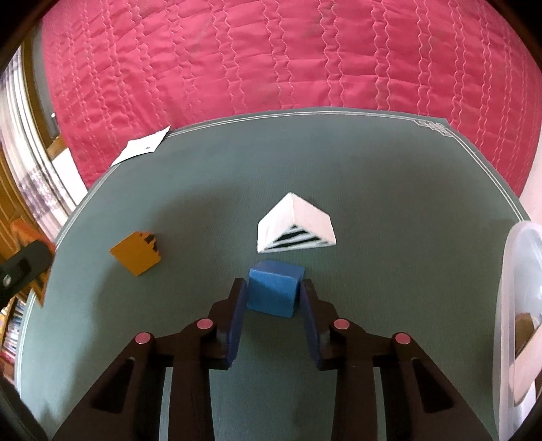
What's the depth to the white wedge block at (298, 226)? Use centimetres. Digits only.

13

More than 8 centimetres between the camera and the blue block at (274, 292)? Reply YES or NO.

YES

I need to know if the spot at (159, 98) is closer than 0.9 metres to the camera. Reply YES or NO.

YES

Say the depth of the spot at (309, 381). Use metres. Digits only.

0.09

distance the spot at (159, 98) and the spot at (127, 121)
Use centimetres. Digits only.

13

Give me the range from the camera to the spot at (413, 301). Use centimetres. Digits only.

11

